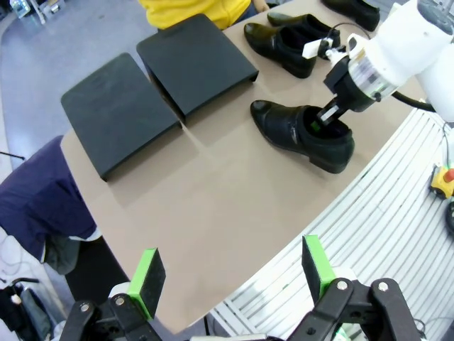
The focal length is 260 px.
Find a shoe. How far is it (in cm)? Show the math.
Location: (298, 131)
Endpoints: (291, 151), (313, 106)
Apparent span = sqrt((313 - 291)^2 + (151 - 106)^2) = 50 px
Real span: about 10.4 cm
Distance = focal length * real span / apparent span = 260 * 10.4 / 50 = 54.1 cm
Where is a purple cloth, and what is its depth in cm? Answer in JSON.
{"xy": [39, 195], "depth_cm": 80.9}
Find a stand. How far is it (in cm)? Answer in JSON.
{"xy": [164, 88], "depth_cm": 56.7}
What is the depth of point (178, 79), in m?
0.569
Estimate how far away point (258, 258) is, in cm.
49.8
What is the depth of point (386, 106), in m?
0.625
